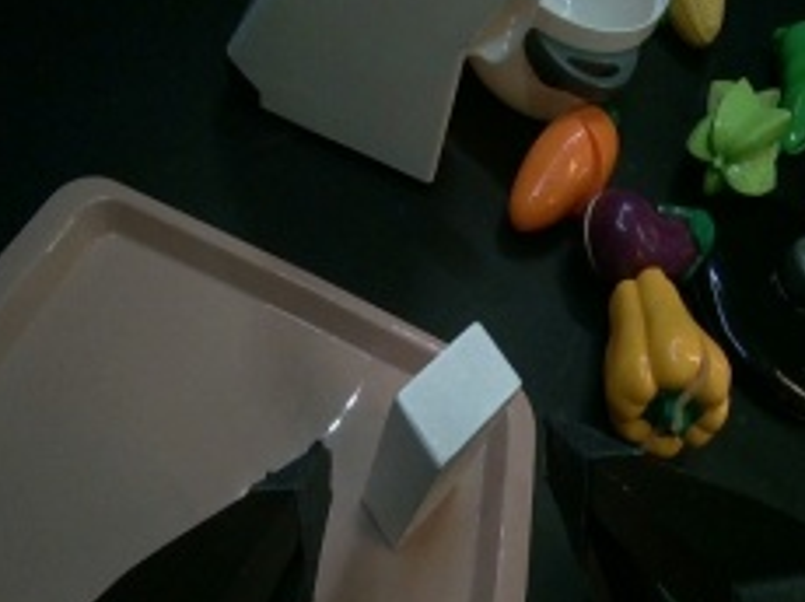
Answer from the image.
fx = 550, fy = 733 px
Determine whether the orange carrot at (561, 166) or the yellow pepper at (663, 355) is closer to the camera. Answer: Should be the yellow pepper.
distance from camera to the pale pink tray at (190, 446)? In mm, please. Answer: 216 millimetres from the camera.
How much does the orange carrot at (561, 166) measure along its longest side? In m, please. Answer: My estimate is 0.071 metres.
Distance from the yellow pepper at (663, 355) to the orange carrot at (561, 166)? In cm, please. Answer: Somewhere around 9.6 centimetres.
